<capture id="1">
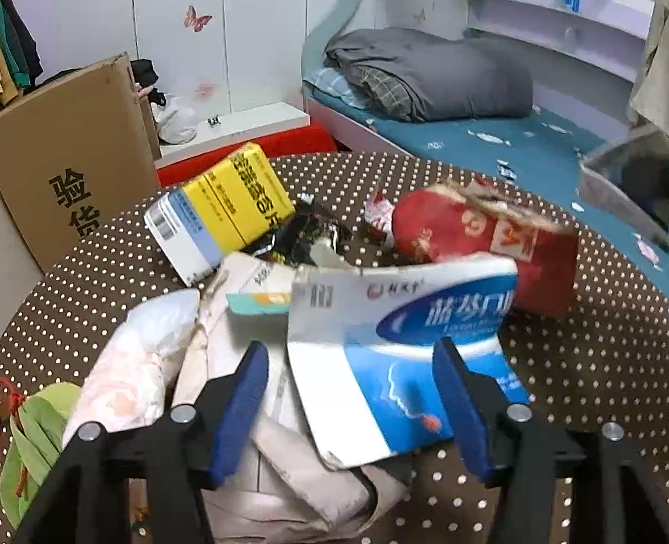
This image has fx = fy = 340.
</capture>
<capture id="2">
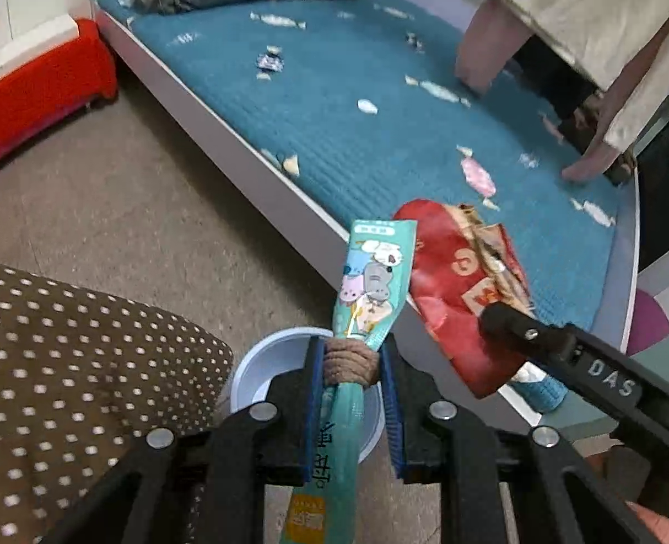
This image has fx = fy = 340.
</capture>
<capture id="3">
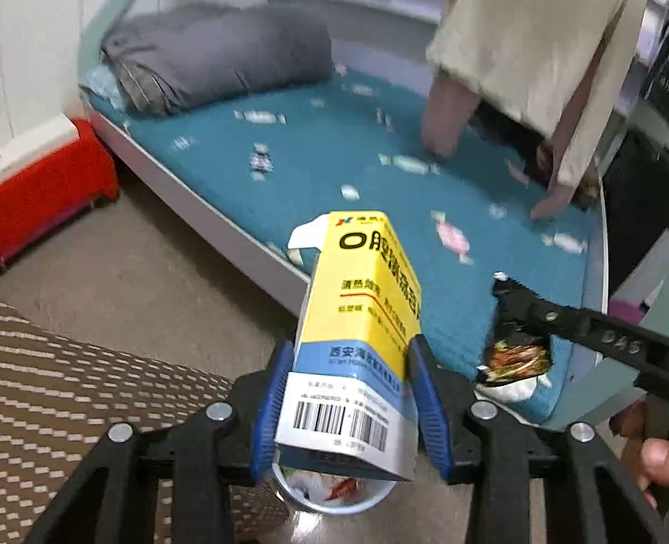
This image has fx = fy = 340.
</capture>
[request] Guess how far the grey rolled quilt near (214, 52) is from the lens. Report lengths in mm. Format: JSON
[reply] {"answer_mm": 918}
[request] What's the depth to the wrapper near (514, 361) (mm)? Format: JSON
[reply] {"answer_mm": 193}
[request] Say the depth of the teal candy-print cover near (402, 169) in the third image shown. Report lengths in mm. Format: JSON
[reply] {"answer_mm": 899}
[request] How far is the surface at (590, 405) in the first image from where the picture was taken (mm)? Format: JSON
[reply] {"answer_mm": 140}
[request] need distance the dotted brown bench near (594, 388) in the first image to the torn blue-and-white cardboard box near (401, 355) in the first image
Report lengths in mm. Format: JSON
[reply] {"answer_mm": 131}
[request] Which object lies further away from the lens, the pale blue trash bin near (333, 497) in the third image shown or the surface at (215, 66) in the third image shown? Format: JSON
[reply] {"answer": "surface at (215, 66) in the third image shown"}
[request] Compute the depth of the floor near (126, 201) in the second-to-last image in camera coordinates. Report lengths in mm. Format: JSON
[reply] {"answer_mm": 874}
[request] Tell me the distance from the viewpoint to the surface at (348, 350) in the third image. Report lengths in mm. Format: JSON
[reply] {"answer_mm": 103}
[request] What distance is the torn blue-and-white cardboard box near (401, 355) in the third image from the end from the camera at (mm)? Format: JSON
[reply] {"answer_mm": 133}
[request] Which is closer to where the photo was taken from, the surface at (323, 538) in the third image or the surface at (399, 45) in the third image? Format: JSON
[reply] {"answer": "surface at (323, 538) in the third image"}
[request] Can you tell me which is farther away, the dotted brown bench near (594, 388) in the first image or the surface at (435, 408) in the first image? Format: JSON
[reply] {"answer": "dotted brown bench near (594, 388) in the first image"}
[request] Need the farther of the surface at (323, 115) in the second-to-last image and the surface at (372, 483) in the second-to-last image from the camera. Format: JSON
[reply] {"answer": "surface at (372, 483) in the second-to-last image"}
